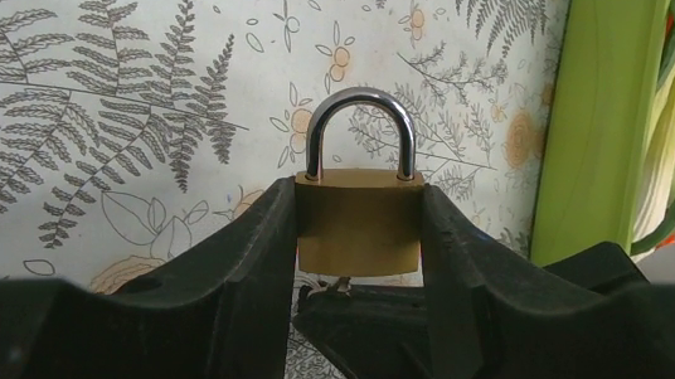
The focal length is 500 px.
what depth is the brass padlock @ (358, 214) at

Somewhere near 14 cm.

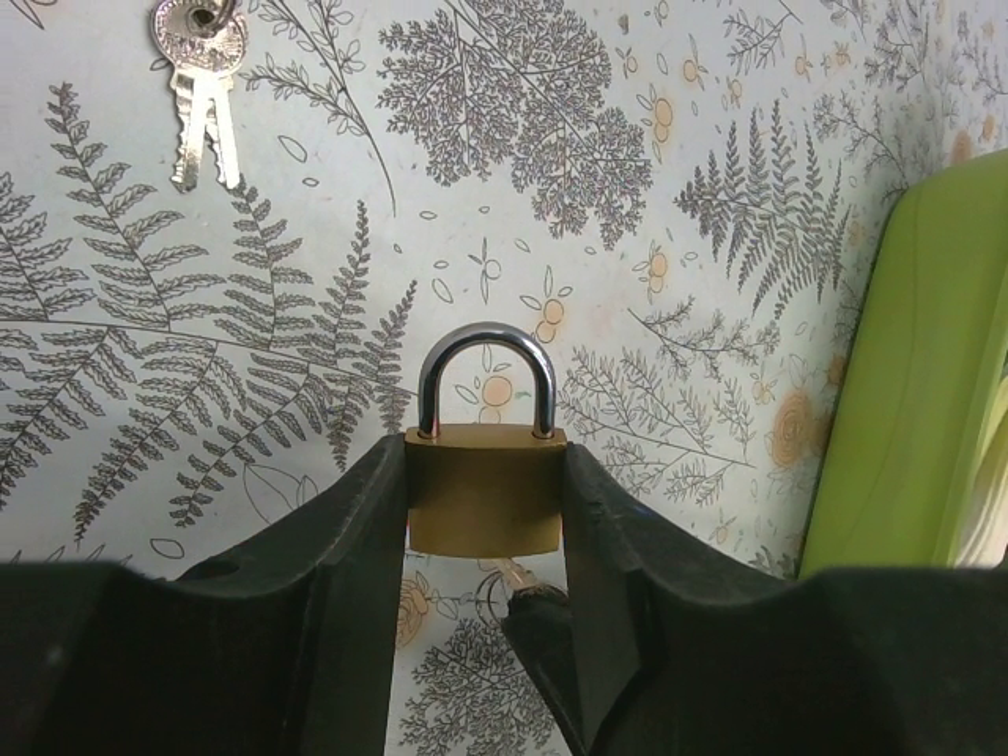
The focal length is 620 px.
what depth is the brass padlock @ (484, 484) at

Somewhere near 13 cm.

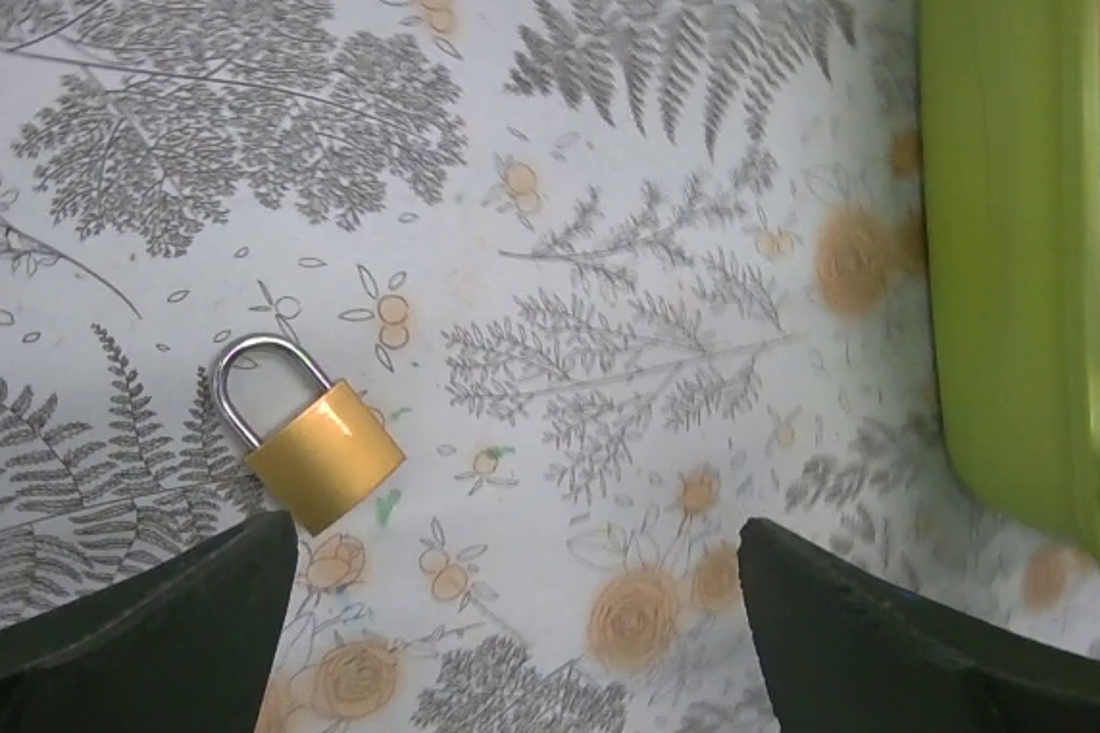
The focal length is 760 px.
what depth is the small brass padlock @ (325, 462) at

Somewhere near 22 cm.

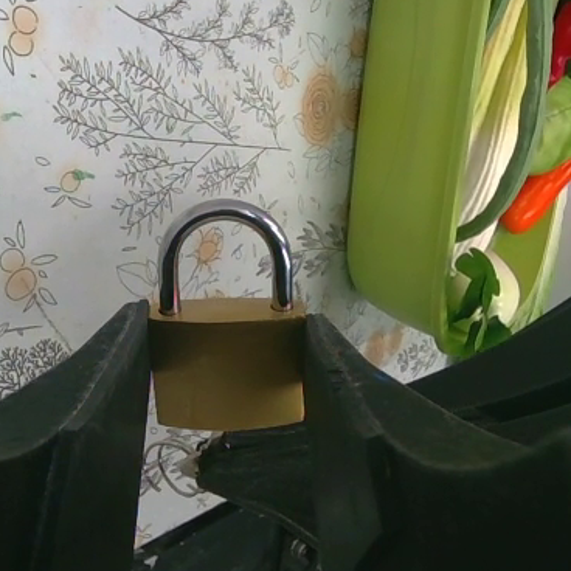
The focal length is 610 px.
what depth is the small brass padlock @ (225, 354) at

Somewhere near 14 cm.

